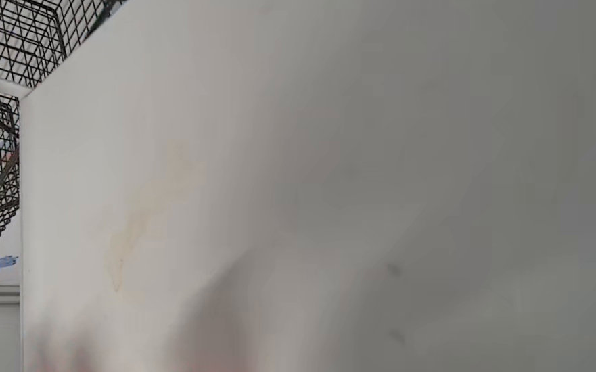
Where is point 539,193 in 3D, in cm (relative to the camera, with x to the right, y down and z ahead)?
(4.1, 0.3, 9.8)

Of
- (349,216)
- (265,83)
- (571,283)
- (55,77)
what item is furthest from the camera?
(55,77)

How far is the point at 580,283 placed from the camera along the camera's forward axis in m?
0.092

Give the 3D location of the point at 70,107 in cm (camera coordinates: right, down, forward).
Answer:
(-10.6, -3.6, 20.0)

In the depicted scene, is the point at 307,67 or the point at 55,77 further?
the point at 55,77

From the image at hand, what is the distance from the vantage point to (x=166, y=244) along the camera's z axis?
151mm

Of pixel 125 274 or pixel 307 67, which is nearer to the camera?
pixel 307 67

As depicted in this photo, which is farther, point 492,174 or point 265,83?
point 265,83

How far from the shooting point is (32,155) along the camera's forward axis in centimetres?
21.8

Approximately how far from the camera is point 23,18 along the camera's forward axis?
38.4 centimetres

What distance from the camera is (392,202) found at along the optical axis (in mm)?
112

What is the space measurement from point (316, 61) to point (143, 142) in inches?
2.87

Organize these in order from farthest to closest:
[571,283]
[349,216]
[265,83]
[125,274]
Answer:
[125,274]
[265,83]
[349,216]
[571,283]

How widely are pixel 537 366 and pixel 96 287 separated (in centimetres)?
14.7

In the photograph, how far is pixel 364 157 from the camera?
0.385 feet

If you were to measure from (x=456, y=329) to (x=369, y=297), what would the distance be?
1.9 cm

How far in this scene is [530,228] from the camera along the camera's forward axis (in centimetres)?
9.8

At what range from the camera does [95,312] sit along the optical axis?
0.169 meters

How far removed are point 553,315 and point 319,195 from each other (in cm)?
5.2

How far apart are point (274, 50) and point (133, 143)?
0.216 ft

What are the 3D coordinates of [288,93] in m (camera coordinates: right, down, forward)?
(-0.004, -0.023, 0.132)

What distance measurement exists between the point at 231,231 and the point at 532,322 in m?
0.074

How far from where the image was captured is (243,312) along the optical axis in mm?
129
